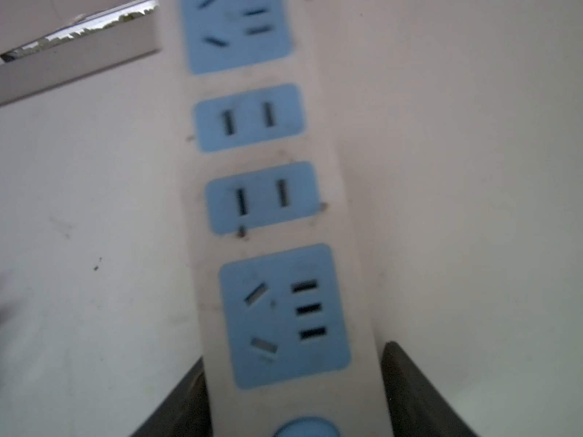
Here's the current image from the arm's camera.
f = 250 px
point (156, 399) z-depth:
10.0cm.
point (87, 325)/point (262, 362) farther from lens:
Point (87, 325).
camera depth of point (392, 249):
9.7cm.
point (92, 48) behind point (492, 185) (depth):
2.3cm.
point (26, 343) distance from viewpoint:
10.5cm.
